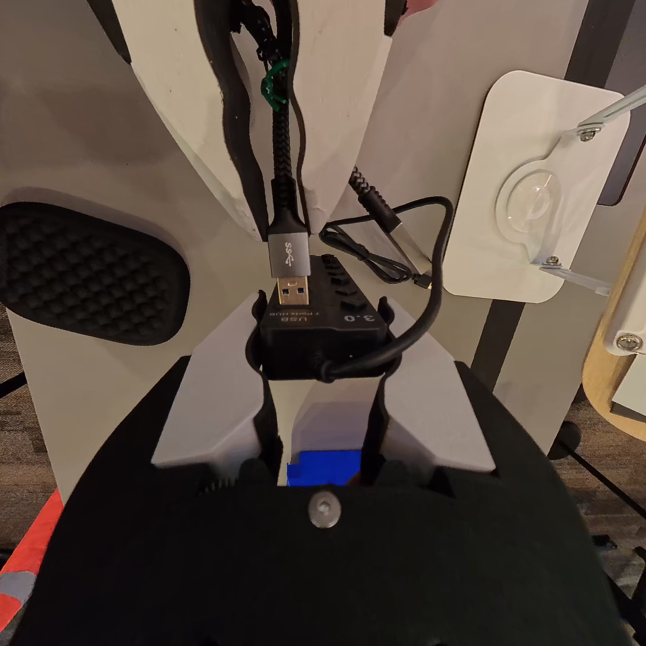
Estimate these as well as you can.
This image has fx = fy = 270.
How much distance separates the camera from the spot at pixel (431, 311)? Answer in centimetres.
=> Around 9.6 cm.
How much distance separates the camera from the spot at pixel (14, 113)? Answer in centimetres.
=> Around 24.6 cm.
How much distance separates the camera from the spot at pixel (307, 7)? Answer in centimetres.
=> Around 6.4 cm.
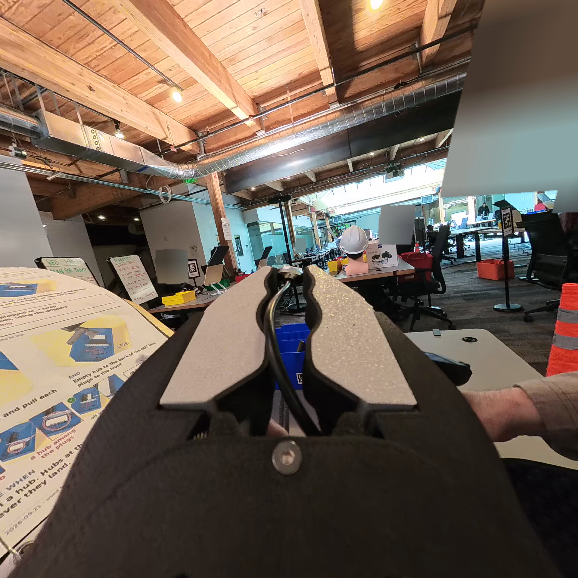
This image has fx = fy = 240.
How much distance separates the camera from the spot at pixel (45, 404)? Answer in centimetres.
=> Around 23.9 cm.
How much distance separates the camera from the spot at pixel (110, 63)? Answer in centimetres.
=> Around 270.7 cm.
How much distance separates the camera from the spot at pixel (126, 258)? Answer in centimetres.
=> Around 155.8 cm.
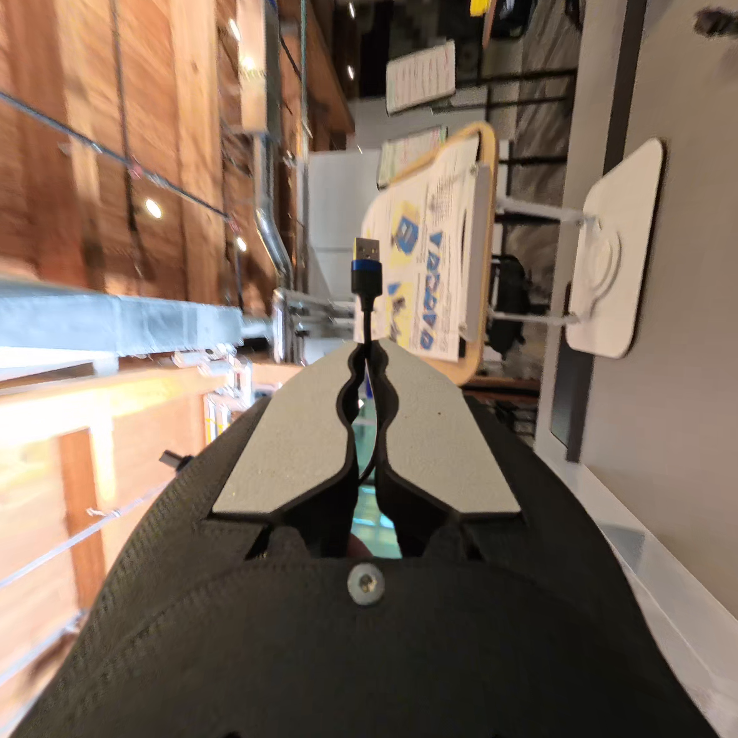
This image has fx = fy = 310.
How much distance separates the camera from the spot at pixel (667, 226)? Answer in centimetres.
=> Around 29.8 cm.
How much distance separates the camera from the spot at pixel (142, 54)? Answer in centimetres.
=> Around 260.1 cm.
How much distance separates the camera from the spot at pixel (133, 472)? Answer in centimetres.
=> Around 275.1 cm.
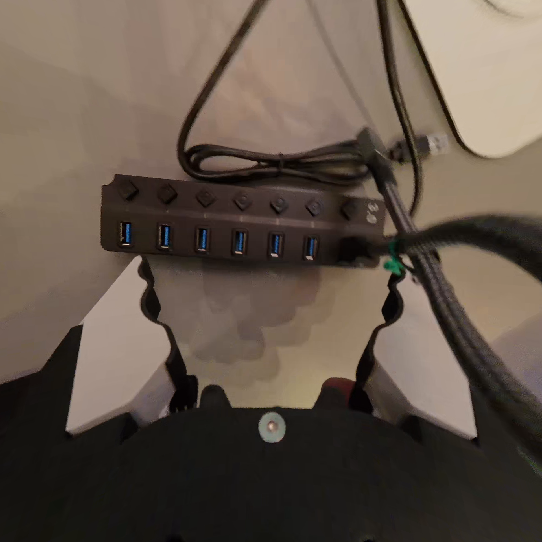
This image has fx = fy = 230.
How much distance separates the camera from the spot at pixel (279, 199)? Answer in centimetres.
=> Around 13.8 cm.
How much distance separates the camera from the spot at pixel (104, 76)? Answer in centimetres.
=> Around 14.3 cm.
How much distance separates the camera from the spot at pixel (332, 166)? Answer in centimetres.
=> Around 15.6 cm.
